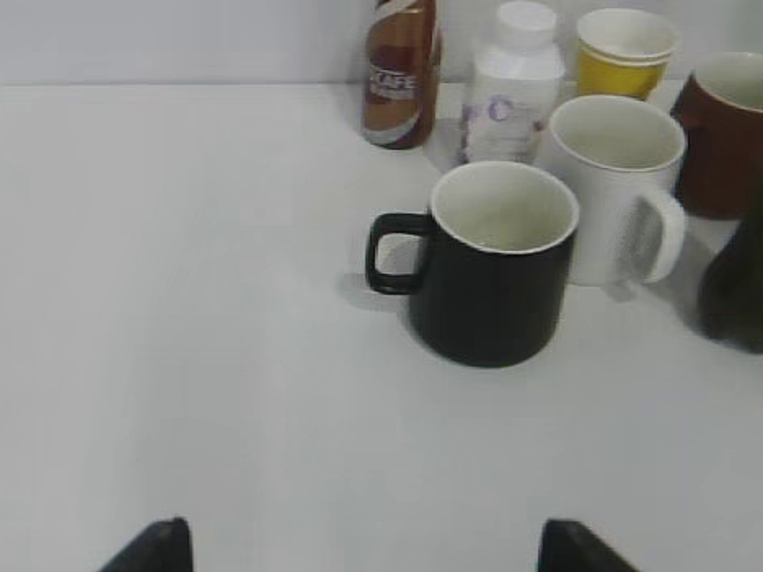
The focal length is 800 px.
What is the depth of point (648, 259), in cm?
47.8
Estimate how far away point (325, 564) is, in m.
0.375
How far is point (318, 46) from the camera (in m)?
0.647
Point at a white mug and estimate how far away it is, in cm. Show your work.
Position in the image: (613, 147)
Opposite edges: (610, 96), (610, 282)
Apparent span = 282 - 96 = 186 px
Actual span ~ 11.5 cm
Depth = focal length * actual span / apparent span = 800 * 11.5 / 186 = 49.5 cm
